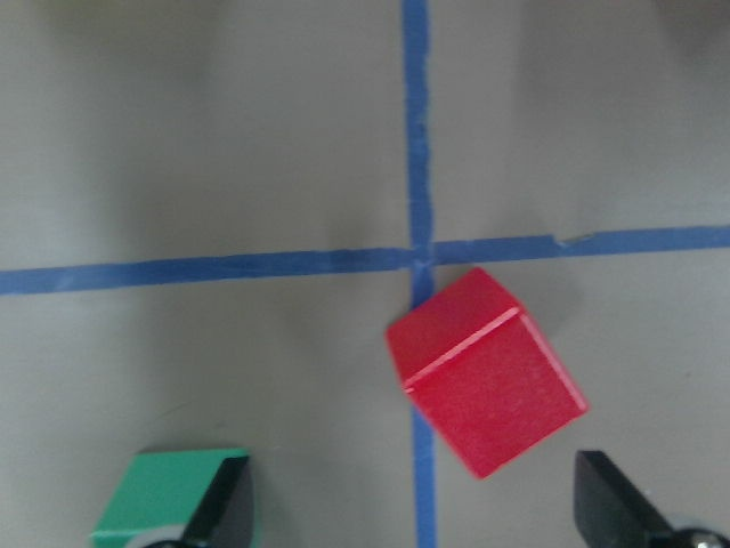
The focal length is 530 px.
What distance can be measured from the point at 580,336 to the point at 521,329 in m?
0.070

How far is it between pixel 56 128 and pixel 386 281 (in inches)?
5.24

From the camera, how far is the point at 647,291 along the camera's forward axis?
8.83 inches

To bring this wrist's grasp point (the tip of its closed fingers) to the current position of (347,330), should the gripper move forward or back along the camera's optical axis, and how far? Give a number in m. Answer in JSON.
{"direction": "forward", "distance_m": 0.059}

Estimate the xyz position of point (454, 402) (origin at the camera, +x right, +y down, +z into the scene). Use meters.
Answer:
(0.029, 0.042, 0.177)

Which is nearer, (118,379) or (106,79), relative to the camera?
(106,79)

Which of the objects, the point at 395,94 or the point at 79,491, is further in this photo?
the point at 79,491

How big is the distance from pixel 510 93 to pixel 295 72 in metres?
0.079

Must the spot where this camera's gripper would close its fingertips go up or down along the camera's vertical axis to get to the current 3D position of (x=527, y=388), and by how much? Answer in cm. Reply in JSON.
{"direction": "up", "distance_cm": 2.0}

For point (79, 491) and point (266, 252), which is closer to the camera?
point (266, 252)

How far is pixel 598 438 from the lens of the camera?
0.244 m

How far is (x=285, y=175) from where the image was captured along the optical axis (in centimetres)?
19.9

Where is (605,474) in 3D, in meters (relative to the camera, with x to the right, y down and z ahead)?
(0.058, 0.048, 0.129)

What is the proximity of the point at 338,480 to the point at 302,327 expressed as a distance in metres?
0.076

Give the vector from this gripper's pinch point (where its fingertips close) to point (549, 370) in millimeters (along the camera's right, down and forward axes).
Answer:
(48, -26, 17)

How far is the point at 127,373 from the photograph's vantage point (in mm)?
217

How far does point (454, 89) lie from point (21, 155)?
0.159 m

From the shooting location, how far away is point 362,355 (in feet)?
0.732

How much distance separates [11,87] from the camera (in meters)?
0.183

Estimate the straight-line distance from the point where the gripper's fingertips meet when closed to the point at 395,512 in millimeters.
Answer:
102

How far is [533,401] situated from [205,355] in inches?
5.07

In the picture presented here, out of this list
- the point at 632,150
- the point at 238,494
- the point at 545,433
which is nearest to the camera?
the point at 238,494

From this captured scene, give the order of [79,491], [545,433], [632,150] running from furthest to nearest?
[79,491] → [632,150] → [545,433]

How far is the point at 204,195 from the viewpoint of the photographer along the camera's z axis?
19.9cm

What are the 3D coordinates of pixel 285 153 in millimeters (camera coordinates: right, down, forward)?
(-31, -46, 197)

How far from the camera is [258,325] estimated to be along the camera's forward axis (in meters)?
0.215

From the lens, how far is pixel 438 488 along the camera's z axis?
0.245 metres
